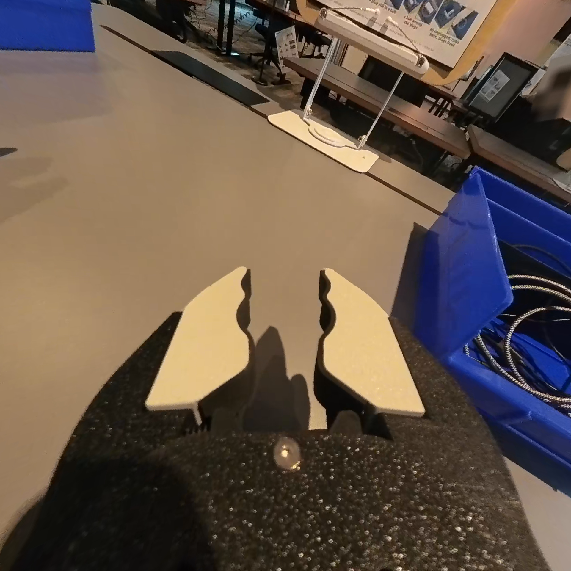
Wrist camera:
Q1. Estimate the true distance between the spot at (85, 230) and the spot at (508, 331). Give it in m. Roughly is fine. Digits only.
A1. 0.39

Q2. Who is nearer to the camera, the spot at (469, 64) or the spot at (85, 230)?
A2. spot at (85, 230)

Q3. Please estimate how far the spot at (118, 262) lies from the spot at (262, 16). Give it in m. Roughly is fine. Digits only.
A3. 5.43

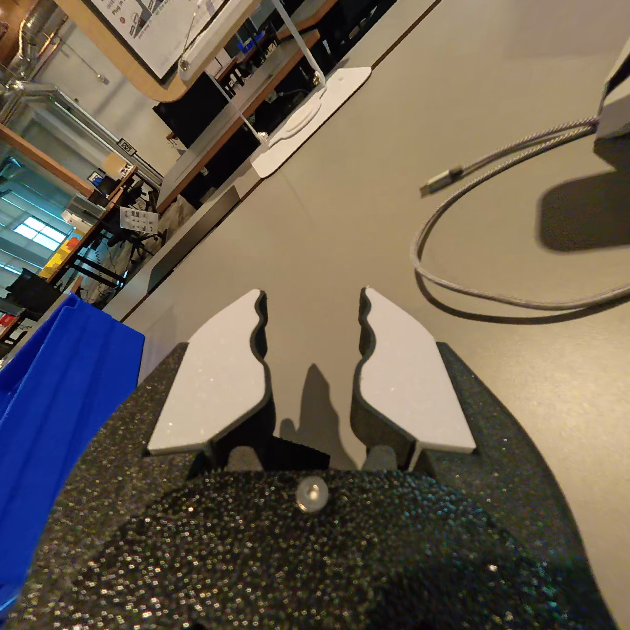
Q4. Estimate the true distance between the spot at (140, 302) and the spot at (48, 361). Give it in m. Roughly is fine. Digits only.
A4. 0.27

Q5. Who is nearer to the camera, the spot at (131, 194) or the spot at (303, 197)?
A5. spot at (303, 197)

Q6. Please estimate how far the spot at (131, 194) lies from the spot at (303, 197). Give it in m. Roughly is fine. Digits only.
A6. 5.63

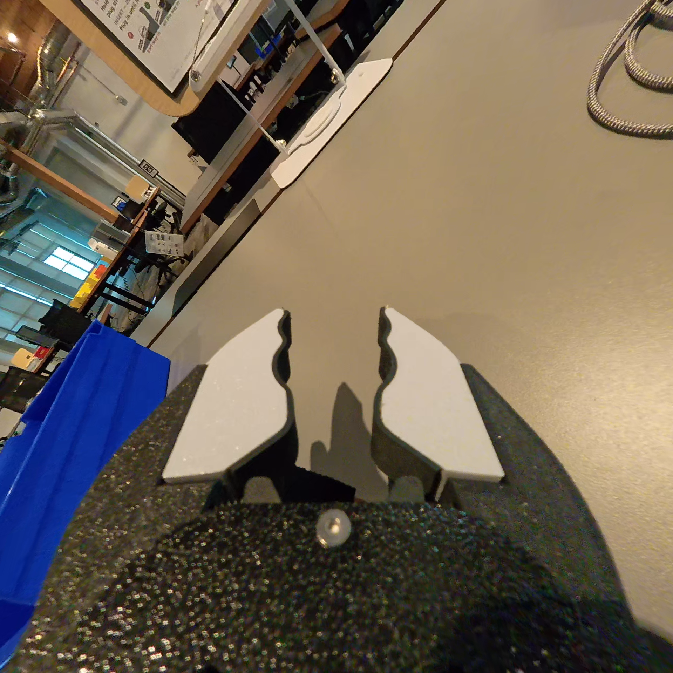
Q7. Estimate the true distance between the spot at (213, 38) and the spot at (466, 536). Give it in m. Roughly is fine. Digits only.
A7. 0.58

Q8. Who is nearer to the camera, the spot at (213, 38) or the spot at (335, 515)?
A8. spot at (335, 515)

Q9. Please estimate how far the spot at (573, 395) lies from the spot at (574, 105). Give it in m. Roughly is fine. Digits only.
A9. 0.18

